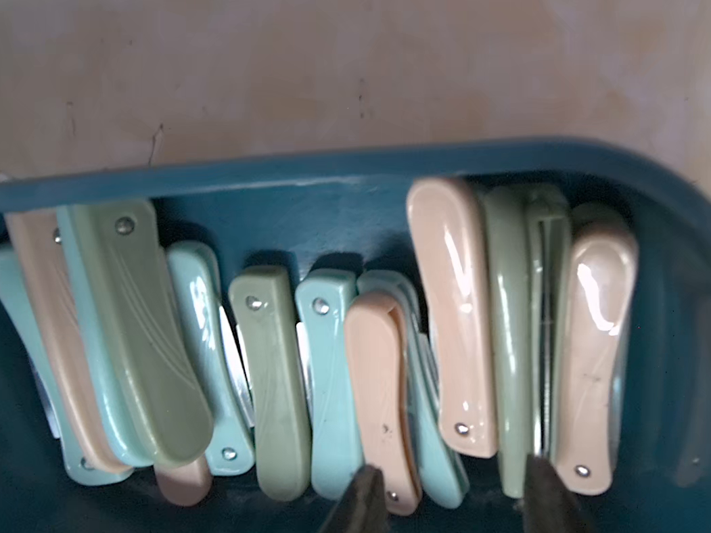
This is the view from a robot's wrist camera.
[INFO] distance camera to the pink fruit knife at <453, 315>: 14.9cm
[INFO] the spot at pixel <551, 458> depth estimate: 15.3cm
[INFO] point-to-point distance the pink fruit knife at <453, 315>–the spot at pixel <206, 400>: 10.6cm
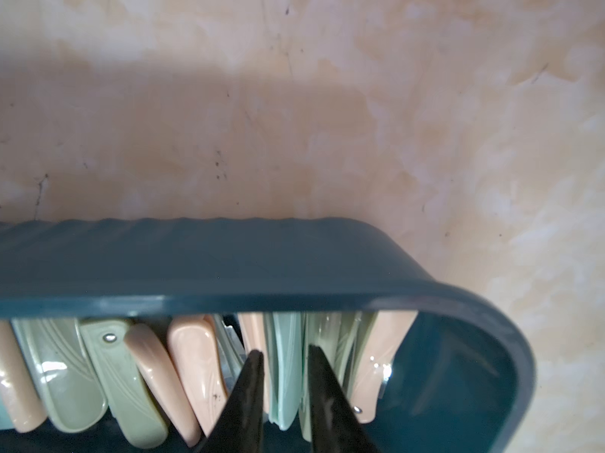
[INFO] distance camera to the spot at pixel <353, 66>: 9.8cm
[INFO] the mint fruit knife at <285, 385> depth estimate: 12.3cm
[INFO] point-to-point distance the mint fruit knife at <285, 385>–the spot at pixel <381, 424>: 6.9cm
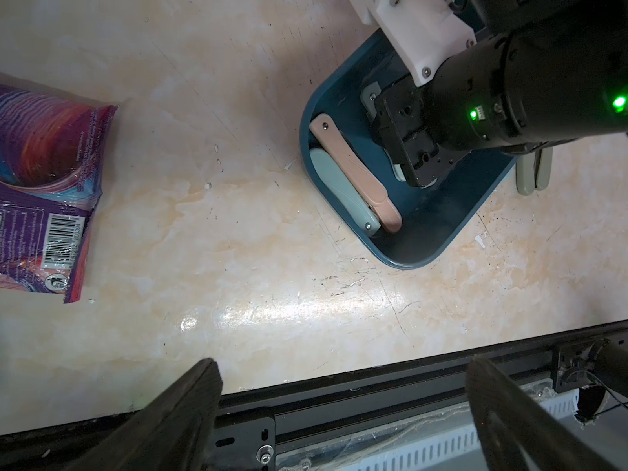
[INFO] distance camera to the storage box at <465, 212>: 22.8cm
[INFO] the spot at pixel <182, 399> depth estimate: 8.8cm
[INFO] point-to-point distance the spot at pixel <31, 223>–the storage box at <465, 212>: 32.6cm
